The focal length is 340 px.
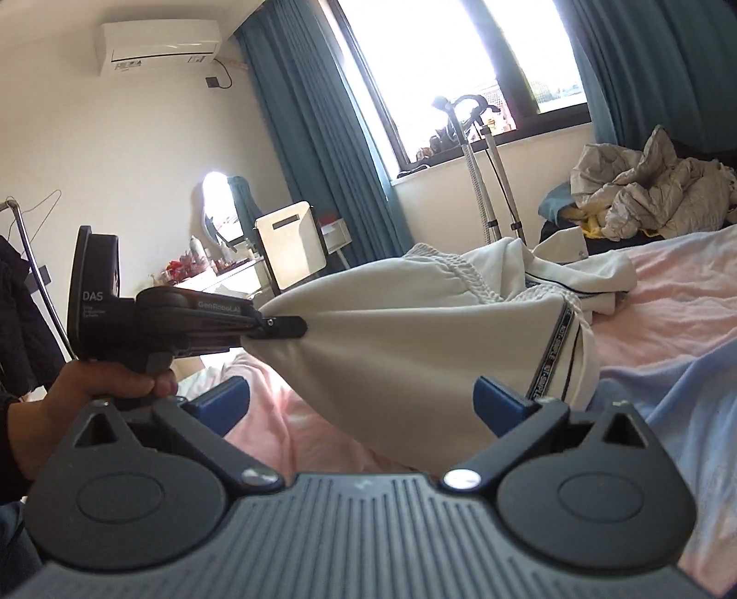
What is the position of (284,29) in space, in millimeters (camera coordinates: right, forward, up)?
(-481, 1642, 1684)

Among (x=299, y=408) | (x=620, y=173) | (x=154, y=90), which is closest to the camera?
(x=299, y=408)

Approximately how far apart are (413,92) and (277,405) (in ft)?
6.303

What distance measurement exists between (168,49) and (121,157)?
72.2 cm

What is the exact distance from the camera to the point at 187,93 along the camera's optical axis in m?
1.605

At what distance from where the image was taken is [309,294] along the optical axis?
29.4cm

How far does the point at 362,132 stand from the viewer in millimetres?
1731

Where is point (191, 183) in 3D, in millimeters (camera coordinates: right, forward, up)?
(-924, 1638, 615)

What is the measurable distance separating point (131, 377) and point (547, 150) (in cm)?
170.7

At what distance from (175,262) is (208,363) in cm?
57.3

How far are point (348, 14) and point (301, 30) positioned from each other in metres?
0.341

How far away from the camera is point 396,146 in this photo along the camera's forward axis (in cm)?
191.2

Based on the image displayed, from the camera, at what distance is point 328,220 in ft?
6.627

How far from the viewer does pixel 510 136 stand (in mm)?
1461

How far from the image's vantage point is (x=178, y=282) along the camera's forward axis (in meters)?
1.375

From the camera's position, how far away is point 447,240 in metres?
1.817

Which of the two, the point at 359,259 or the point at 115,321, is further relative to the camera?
the point at 359,259

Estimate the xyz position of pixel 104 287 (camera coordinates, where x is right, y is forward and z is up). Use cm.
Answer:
(-17.8, 19.1, 0.6)

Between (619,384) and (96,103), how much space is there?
219.9 centimetres

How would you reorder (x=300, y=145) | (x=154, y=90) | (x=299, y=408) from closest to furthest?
(x=299, y=408), (x=154, y=90), (x=300, y=145)

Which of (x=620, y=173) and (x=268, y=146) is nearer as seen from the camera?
(x=620, y=173)

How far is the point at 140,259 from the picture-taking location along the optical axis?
141.6 centimetres

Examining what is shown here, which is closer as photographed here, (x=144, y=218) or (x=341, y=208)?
(x=144, y=218)
